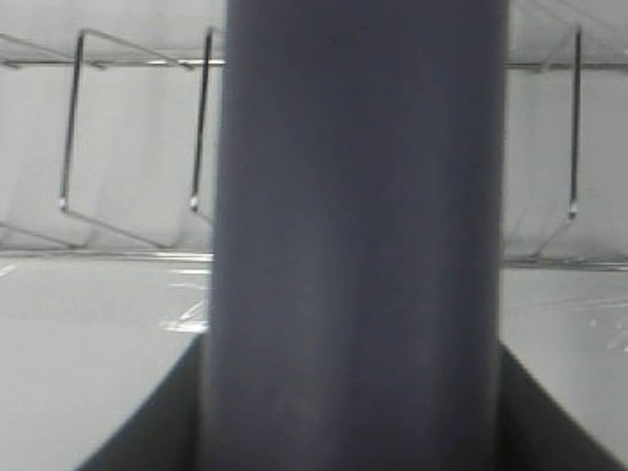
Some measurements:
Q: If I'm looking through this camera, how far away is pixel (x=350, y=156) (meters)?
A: The range from the camera to pixel (x=350, y=156) is 0.083 m.
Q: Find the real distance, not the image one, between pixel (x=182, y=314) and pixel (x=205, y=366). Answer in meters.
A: Pixel (x=182, y=314) and pixel (x=205, y=366) sit about 0.268 m from each other.
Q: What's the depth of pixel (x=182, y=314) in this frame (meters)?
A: From where the picture was taken, pixel (x=182, y=314) is about 0.365 m away.
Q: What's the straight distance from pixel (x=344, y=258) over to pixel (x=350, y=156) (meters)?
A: As the crow flies, pixel (x=344, y=258) to pixel (x=350, y=156) is 0.010 m.
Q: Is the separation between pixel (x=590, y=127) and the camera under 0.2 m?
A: nope
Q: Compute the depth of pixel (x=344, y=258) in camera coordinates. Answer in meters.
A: The depth of pixel (x=344, y=258) is 0.083 m.
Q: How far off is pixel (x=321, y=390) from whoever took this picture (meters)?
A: Pixel (x=321, y=390) has a depth from the camera of 0.084 m.
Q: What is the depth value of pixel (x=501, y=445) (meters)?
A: Pixel (x=501, y=445) appears at a camera distance of 0.092 m.
